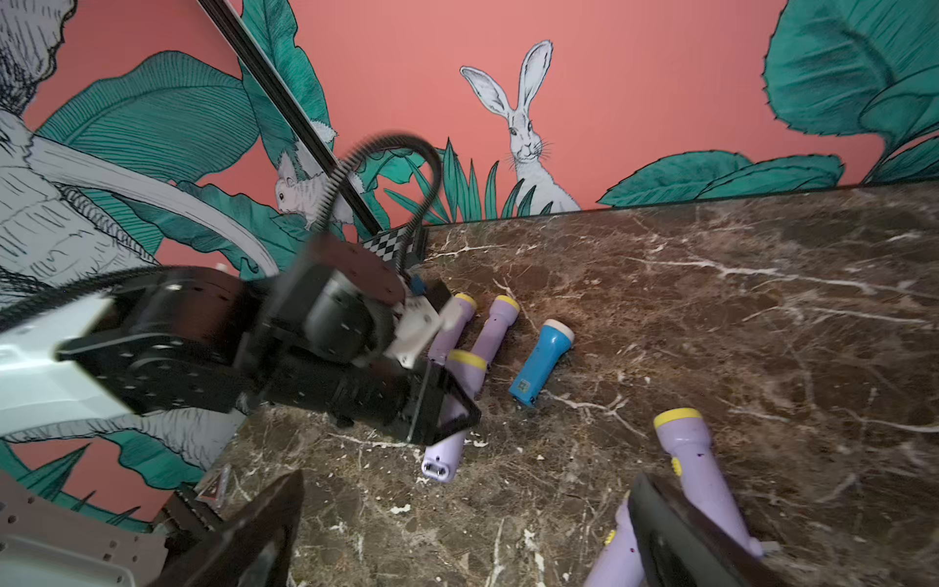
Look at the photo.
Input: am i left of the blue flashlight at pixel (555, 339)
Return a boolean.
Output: True
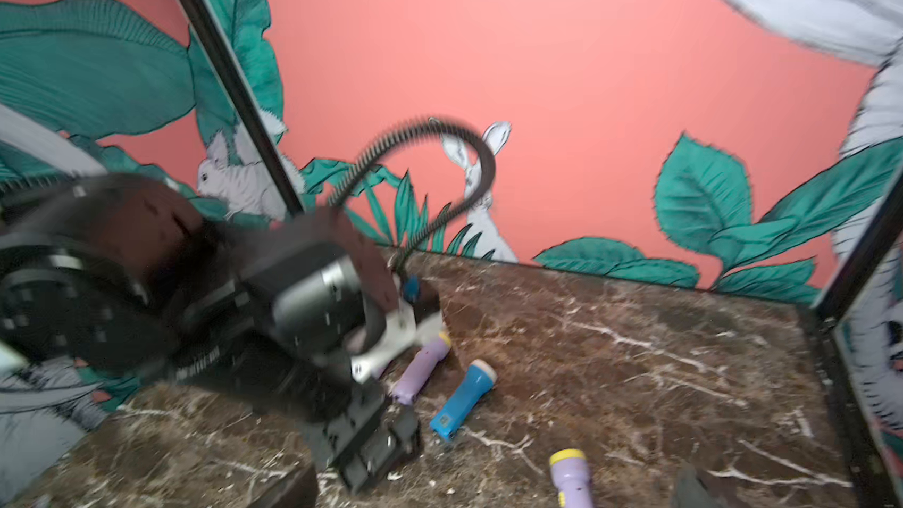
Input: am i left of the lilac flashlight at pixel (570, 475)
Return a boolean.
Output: True
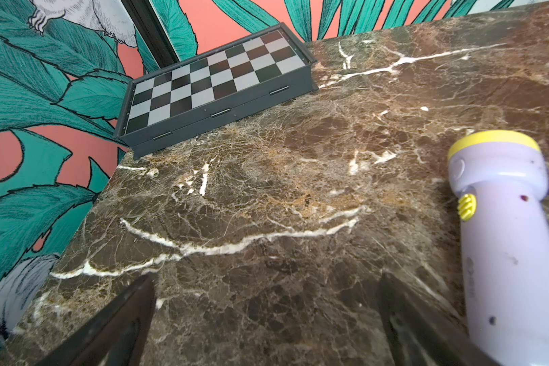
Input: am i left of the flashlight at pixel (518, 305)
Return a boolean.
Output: True
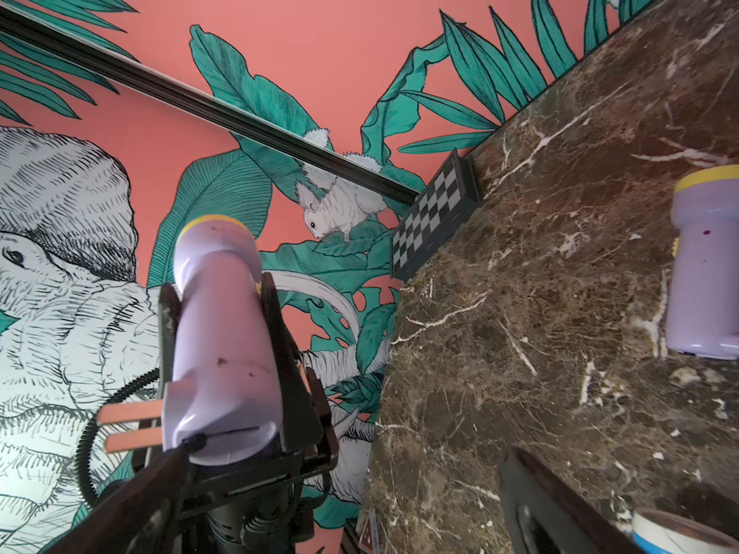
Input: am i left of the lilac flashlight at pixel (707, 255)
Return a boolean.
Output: True
